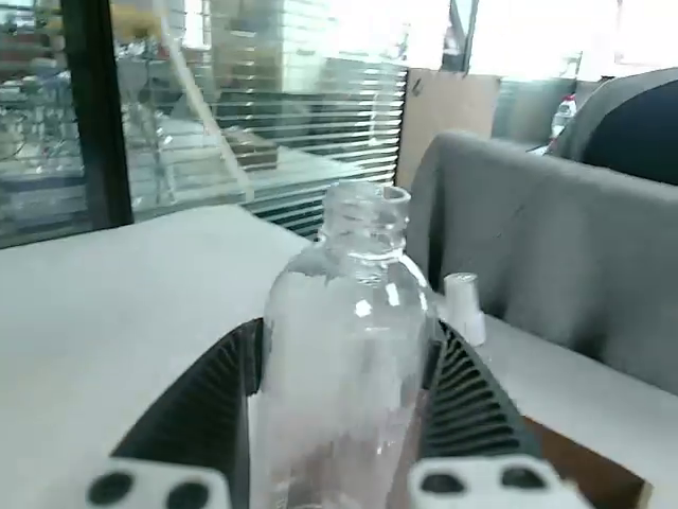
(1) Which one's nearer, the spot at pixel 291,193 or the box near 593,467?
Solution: the box near 593,467
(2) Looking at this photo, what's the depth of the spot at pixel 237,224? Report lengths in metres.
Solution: 0.698 metres
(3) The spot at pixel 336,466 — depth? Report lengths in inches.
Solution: 5.2 inches
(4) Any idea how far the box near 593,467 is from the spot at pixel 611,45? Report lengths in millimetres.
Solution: 2363 millimetres
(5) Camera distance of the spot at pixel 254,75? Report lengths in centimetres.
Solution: 88.1 centimetres
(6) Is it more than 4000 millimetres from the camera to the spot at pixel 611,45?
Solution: no
